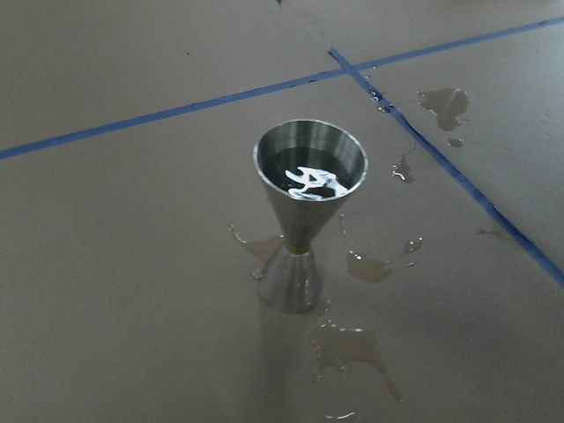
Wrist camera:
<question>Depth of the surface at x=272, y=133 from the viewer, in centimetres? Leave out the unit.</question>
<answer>18.5</answer>
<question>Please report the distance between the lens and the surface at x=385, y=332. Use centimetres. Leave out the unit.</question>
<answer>25.1</answer>
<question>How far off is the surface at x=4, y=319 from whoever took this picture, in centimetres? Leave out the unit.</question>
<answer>23.8</answer>
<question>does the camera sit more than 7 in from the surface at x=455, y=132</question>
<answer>Yes</answer>
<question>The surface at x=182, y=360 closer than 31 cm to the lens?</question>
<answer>Yes</answer>
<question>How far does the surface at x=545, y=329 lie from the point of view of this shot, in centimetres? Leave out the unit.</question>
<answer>26.0</answer>
